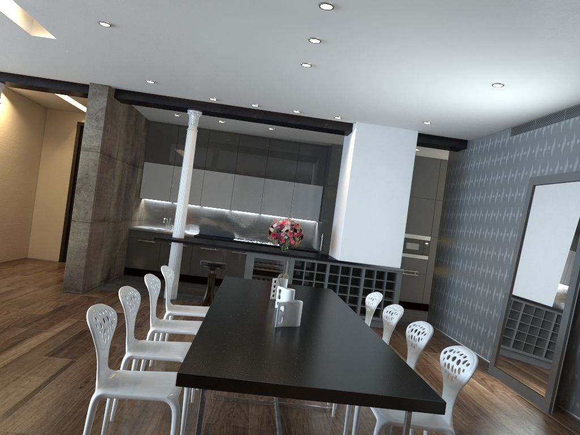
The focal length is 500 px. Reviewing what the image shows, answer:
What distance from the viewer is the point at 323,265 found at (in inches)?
305

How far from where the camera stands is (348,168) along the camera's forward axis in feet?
24.9

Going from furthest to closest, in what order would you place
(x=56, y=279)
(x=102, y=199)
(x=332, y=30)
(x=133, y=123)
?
(x=133, y=123)
(x=56, y=279)
(x=102, y=199)
(x=332, y=30)

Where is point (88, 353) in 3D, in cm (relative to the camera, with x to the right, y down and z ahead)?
(-183, 123, 455)

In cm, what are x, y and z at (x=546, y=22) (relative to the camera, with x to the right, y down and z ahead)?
(173, -132, 340)

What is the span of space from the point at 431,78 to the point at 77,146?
754 cm

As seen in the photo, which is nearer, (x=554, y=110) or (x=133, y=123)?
(x=554, y=110)

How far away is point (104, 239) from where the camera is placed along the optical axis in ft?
25.9

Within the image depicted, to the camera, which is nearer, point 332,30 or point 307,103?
point 332,30

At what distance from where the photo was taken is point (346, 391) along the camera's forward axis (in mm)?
2213

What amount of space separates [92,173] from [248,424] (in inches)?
193

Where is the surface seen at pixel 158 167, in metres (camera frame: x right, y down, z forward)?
(-2.58, -0.97, 9.85)

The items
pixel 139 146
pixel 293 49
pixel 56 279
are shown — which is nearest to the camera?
pixel 293 49

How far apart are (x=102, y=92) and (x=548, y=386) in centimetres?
656

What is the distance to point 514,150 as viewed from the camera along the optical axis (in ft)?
20.8

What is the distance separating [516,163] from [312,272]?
3262 millimetres

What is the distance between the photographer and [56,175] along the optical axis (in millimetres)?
9950

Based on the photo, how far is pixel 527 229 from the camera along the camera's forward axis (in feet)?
18.5

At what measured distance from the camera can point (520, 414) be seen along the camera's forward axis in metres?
4.45

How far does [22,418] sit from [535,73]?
475 cm

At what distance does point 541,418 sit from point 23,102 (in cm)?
914

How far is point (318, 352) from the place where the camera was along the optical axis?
110 inches

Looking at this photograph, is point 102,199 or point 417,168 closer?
point 102,199
